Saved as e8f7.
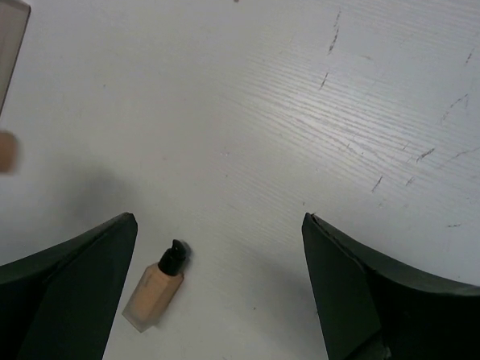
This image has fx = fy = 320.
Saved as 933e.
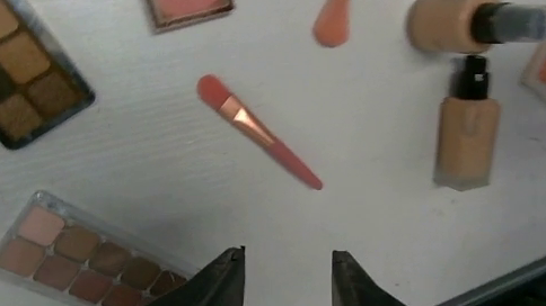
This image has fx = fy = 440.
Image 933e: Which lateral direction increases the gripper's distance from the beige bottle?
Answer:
Left
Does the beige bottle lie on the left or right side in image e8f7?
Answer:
Left
